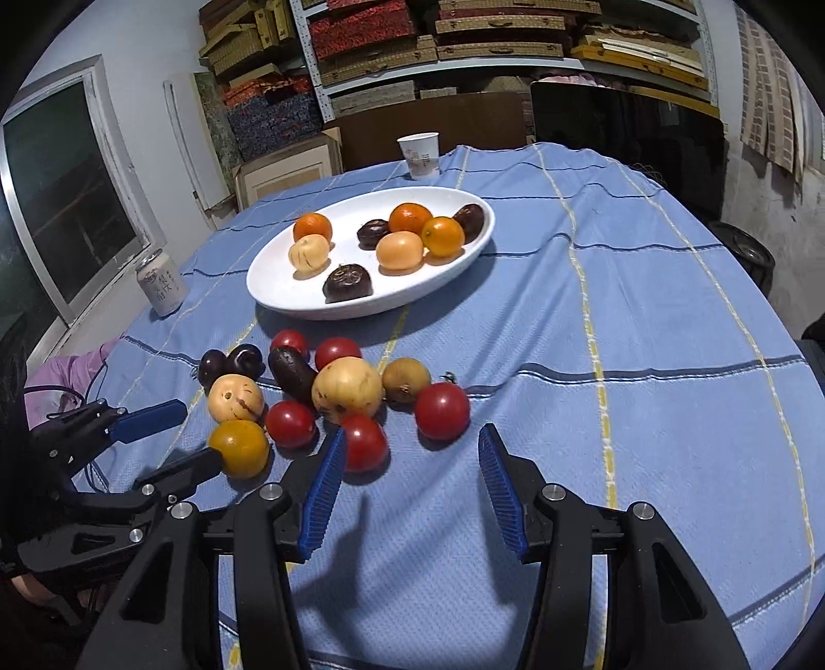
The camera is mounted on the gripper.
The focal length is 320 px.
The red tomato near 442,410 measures 2.9 centimeters across.
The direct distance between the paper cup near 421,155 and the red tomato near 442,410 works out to 49.3 centimeters.
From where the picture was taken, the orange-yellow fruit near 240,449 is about 15.4 centimeters away.
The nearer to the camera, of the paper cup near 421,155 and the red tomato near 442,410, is the red tomato.
